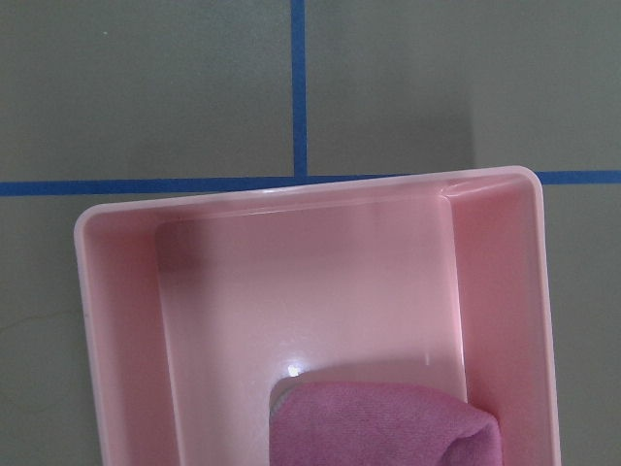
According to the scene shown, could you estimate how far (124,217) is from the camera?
10.02 inches

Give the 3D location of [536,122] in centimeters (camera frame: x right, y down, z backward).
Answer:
(17.3, -8.4, -34.5)

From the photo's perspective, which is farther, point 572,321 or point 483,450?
point 572,321

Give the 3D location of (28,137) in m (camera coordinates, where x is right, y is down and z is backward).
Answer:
(-0.202, -0.067, -0.320)

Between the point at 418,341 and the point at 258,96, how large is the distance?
221mm

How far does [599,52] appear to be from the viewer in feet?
1.134

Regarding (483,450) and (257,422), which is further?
(257,422)

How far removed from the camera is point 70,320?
0.329 m

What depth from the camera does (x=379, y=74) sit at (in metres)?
0.335

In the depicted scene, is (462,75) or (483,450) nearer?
(483,450)

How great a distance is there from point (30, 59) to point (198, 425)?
0.958 feet

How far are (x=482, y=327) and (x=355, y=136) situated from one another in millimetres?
166

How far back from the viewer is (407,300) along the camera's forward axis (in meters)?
0.343

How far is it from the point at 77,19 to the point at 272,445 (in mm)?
335

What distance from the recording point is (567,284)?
1.161ft

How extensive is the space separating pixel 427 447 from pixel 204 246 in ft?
0.683

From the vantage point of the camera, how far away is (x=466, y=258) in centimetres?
32.8

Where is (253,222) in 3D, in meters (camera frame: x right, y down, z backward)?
(-0.043, -0.006, -0.331)

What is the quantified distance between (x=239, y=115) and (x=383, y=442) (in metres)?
0.254

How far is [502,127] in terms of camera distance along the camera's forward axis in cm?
34.3

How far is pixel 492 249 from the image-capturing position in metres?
0.292
